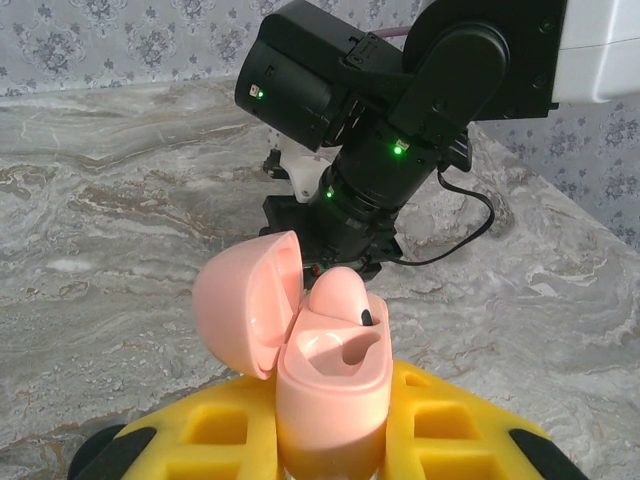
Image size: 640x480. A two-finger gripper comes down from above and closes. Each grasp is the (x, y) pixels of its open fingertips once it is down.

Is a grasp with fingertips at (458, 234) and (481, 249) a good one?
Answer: Yes

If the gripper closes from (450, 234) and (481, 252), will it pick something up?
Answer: Yes

